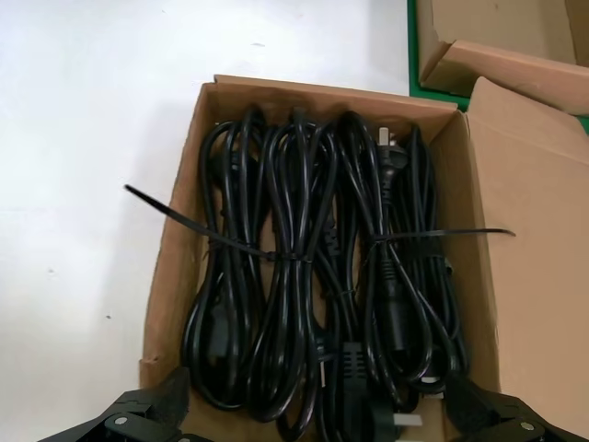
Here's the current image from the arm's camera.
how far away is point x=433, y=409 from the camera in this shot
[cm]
24.1
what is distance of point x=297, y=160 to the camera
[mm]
234
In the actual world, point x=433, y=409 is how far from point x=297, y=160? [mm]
190
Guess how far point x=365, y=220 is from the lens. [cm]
25.1
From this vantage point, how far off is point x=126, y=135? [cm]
28.2
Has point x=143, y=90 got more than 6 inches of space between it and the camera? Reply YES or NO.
YES
